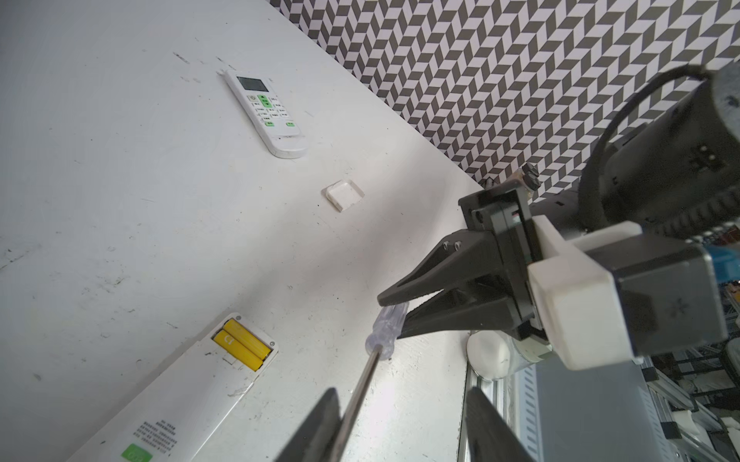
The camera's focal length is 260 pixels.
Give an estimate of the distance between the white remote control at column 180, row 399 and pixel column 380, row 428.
roughly 172 mm
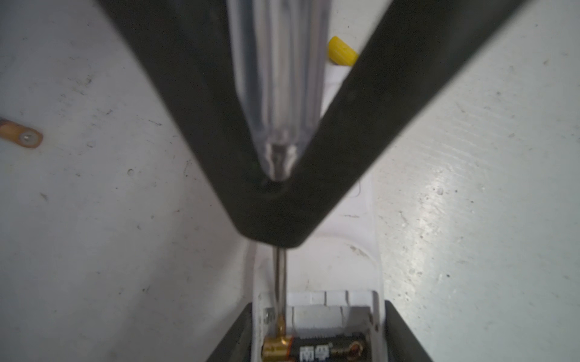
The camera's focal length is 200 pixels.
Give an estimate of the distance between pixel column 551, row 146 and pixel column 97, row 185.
roughly 252 mm
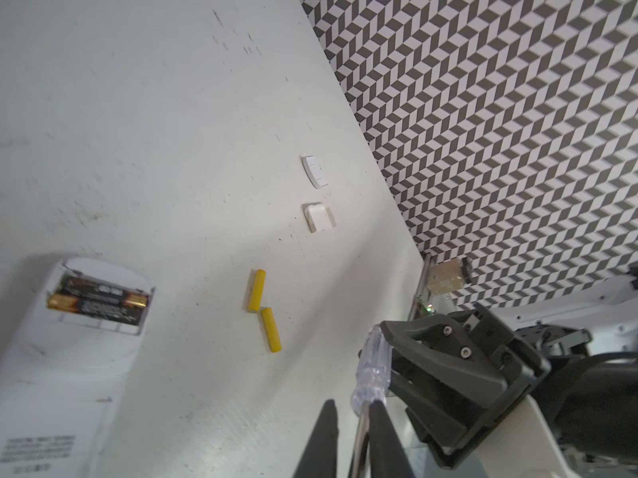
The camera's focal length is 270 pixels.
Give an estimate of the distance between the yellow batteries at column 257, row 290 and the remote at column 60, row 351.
roughly 142 mm
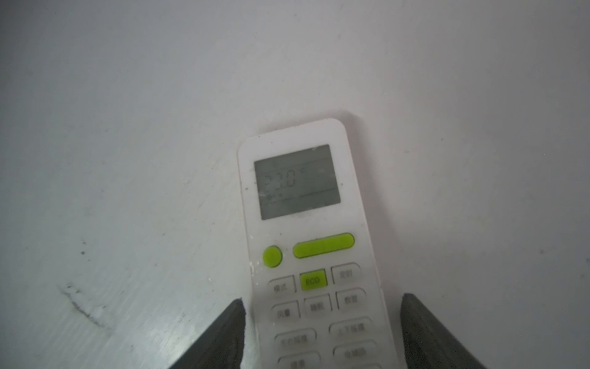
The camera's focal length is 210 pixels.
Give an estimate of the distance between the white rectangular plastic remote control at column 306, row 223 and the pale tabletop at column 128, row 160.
roughly 113 mm
